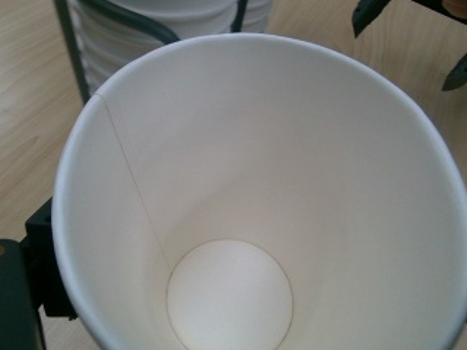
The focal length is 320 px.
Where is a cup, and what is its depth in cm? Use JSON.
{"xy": [264, 203], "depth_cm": 12.5}
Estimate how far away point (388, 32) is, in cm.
40.3
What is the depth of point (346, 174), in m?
0.091
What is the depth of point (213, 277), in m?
0.146
